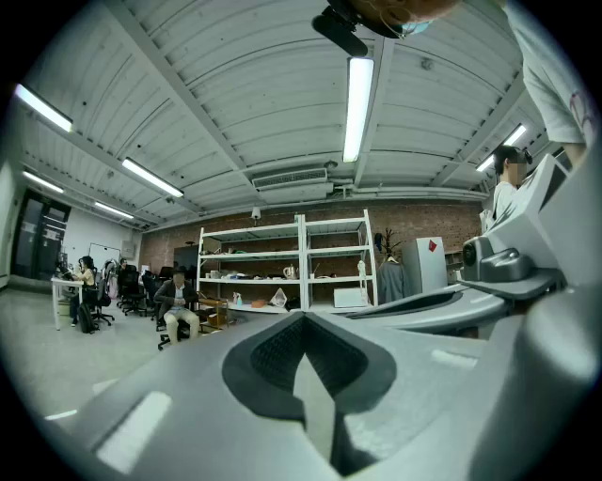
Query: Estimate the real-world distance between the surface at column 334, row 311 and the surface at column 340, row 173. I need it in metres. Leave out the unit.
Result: 2.24
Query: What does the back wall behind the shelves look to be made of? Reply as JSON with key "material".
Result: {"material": "brick"}
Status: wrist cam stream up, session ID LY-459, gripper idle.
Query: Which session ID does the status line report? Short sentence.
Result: The session ID is LY-459.
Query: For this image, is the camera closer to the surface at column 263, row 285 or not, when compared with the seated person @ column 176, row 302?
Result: No.
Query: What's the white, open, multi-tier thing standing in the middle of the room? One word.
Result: shelves
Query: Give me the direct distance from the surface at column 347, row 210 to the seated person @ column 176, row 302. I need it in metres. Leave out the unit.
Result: 3.11
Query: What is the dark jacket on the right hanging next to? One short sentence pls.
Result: The jacket is hanging next to a pale cabinet with a red diamond on it.
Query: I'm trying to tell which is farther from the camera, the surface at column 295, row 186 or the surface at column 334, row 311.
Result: surface at column 295, row 186
